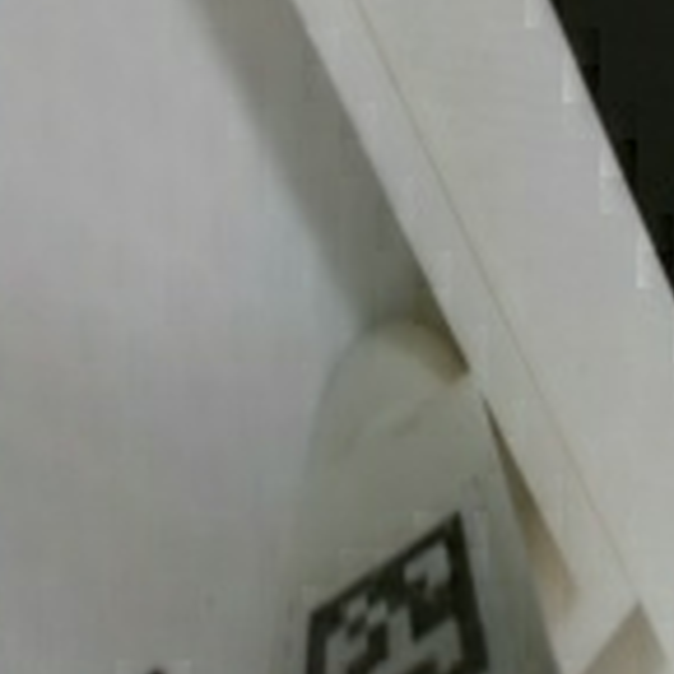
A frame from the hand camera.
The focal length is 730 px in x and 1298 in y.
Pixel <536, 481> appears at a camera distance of 11.5cm.
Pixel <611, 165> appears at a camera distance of 10.8cm.
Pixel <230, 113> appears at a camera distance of 13.3cm.
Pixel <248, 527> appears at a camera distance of 14.5cm.
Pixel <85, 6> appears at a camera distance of 13.1cm.
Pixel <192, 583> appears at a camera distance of 14.8cm.
